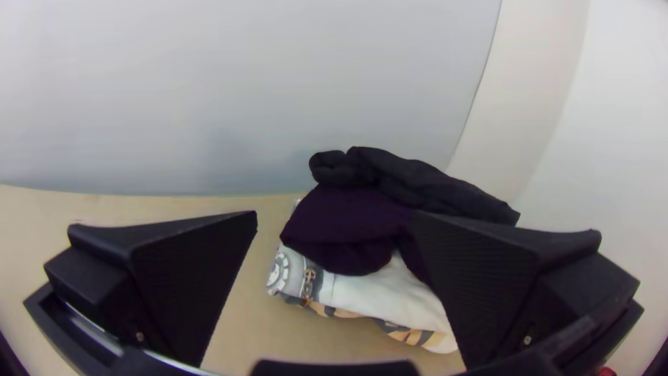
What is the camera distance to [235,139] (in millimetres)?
436

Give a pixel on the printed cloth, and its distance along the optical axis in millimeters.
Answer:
(402,290), 255 millimeters

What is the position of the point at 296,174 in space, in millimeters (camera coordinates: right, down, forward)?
(-79, -29, 526)

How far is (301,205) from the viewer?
0.303 metres

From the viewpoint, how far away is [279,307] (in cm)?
29.0

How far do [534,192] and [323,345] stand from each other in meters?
0.701

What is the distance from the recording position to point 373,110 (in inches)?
20.01

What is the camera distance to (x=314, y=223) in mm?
262

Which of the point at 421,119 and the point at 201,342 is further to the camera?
the point at 421,119

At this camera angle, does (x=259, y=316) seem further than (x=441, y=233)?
Yes

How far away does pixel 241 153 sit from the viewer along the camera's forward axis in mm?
457

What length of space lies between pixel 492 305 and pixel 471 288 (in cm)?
1.1

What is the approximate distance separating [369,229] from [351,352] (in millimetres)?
158

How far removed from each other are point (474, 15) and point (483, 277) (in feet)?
2.092

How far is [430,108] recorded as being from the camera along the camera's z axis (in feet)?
1.847

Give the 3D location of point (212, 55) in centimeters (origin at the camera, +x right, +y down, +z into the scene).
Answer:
(-19.9, -20.8, 33.4)

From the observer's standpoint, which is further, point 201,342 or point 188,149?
point 188,149

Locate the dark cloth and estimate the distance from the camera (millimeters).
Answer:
[344,224], 254 millimeters

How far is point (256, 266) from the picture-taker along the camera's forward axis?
332 mm
